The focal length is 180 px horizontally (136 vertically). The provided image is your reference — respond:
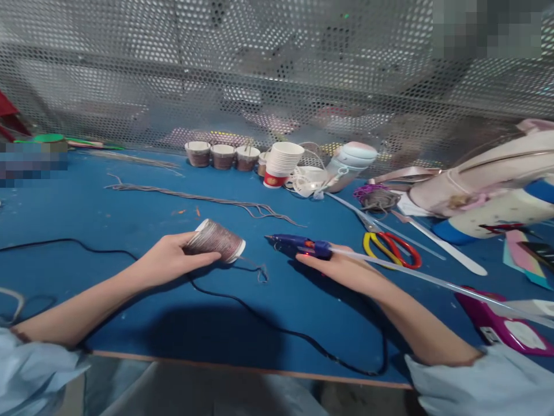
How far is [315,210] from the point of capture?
47.3 cm

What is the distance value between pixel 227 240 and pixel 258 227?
141 millimetres

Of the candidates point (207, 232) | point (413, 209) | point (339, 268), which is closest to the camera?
point (207, 232)

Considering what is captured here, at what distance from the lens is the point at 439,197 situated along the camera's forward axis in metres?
0.553

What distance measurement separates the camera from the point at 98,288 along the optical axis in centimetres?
15.6

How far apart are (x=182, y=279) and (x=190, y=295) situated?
0.033 meters

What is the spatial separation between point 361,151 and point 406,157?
1.342 feet

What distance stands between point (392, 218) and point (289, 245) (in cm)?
33.6

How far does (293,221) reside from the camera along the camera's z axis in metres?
0.422

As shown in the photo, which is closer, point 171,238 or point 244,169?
point 171,238

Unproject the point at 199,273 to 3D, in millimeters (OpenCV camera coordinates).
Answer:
(-125, 142, 271)

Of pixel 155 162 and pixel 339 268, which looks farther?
pixel 155 162

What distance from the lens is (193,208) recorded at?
0.376m

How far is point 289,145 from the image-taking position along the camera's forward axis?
1.391ft

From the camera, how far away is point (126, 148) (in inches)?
19.03

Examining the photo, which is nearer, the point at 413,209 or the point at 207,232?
the point at 207,232

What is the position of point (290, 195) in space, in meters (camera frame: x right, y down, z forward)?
(0.033, -0.045, 0.503)

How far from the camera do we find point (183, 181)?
0.436m

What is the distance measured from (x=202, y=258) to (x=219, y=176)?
1.150 ft

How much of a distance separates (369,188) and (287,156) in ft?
0.954

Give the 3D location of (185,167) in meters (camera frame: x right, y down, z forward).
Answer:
(-0.272, -0.161, 0.492)

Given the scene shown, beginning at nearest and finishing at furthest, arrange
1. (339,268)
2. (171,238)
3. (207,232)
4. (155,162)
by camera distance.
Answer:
1. (171,238)
2. (207,232)
3. (339,268)
4. (155,162)

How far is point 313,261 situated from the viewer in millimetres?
291
